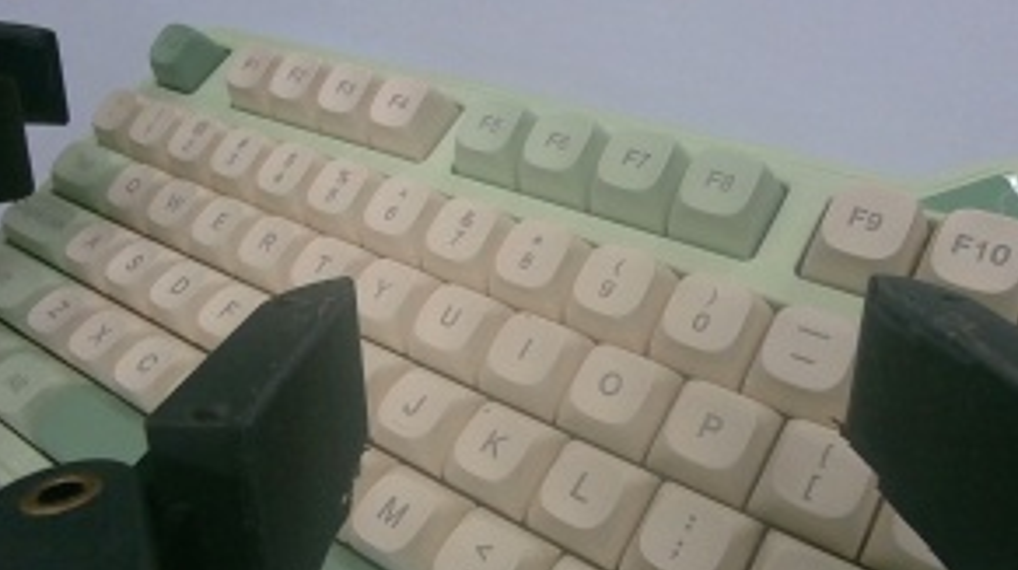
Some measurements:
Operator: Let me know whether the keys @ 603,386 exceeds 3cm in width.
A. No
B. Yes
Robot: A.
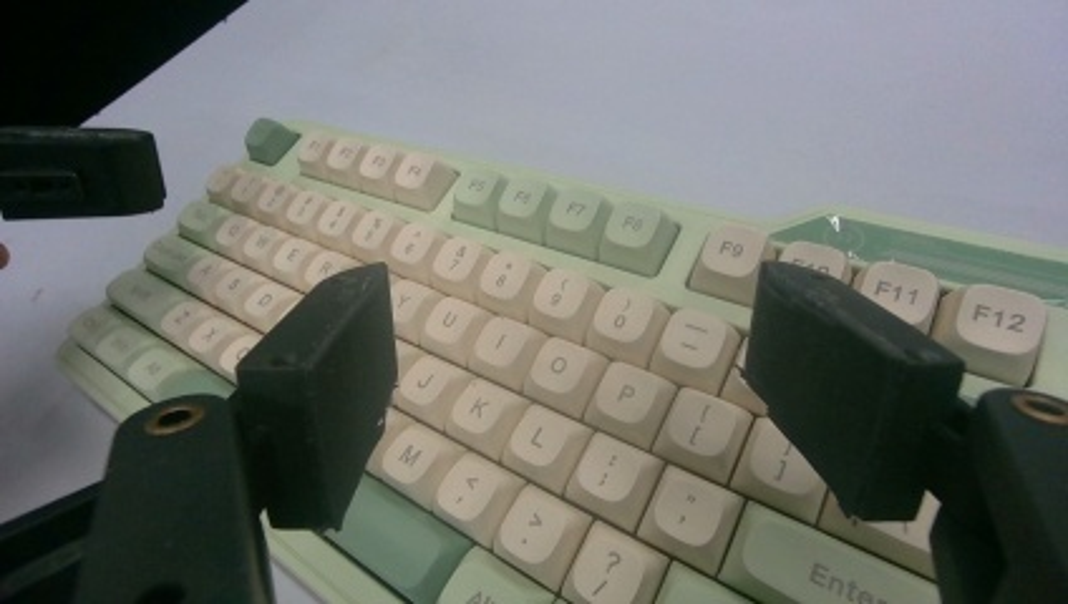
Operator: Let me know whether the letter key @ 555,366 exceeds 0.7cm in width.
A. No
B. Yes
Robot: B.
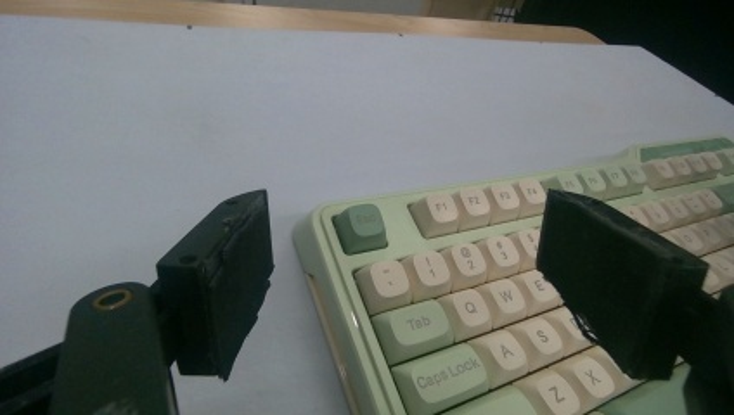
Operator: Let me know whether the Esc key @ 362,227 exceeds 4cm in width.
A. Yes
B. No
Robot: B.
